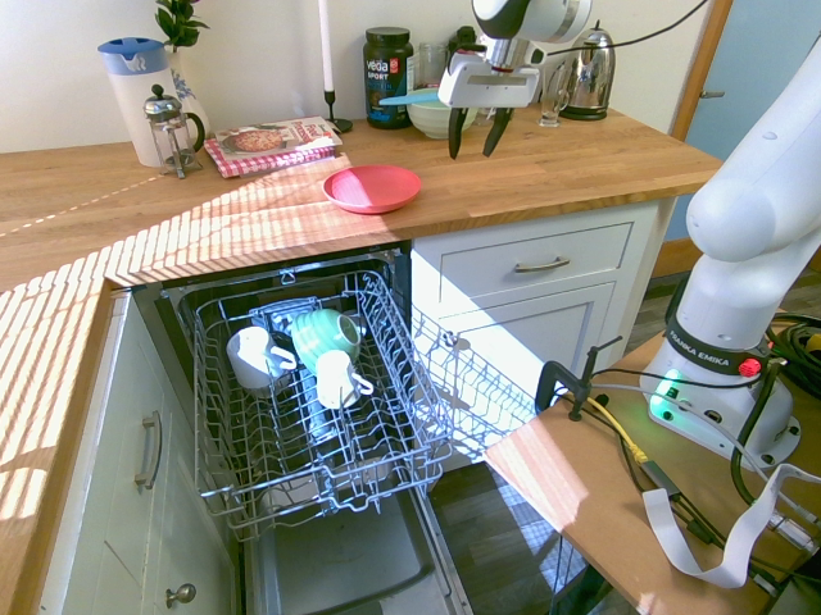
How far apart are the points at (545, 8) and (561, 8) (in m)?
0.03
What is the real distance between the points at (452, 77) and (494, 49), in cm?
8.0
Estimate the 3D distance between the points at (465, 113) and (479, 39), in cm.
11.5
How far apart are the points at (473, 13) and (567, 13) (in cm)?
13.2
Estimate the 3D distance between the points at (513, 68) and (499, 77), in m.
0.03
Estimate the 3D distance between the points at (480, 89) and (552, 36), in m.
0.15
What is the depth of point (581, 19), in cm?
71.4
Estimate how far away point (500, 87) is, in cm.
86.7
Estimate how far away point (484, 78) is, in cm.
83.7
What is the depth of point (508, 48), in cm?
79.6
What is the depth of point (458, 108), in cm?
85.4
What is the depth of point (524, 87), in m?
0.90
